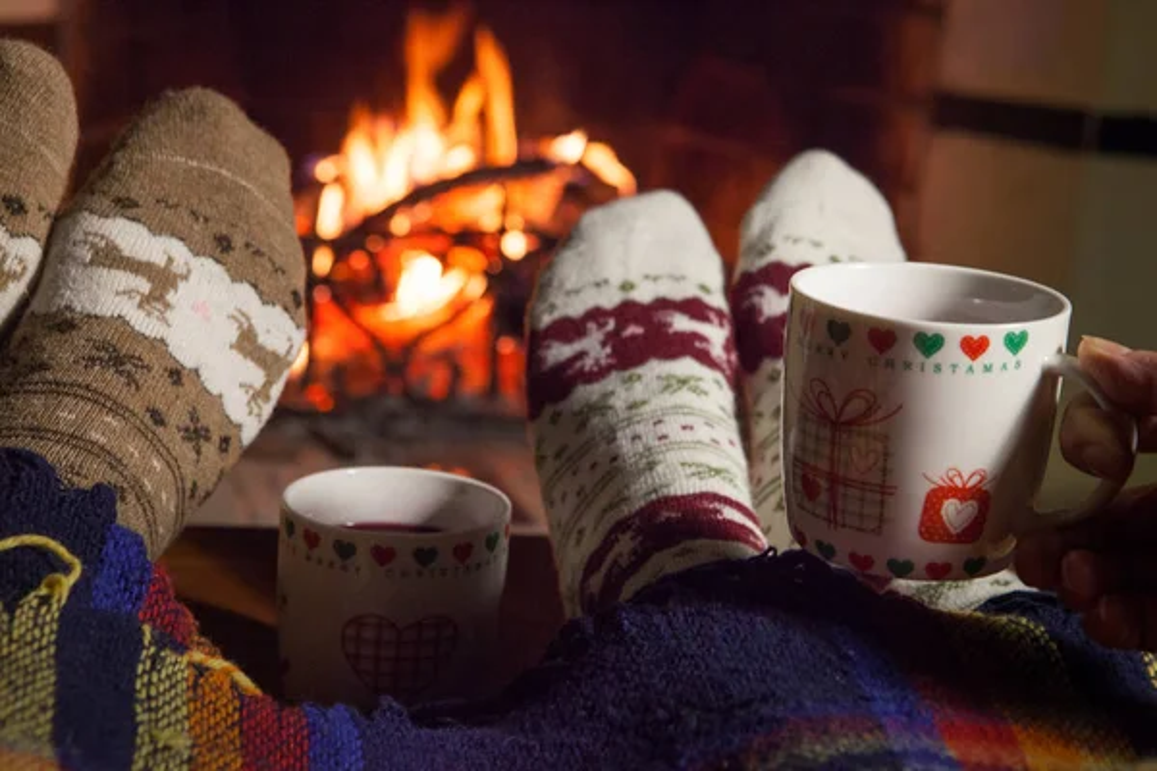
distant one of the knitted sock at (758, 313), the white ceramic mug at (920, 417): The knitted sock.
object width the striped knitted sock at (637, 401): 8.7 cm.
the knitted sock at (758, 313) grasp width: 8.8 cm.
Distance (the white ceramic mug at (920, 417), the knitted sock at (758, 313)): 35.1 cm.
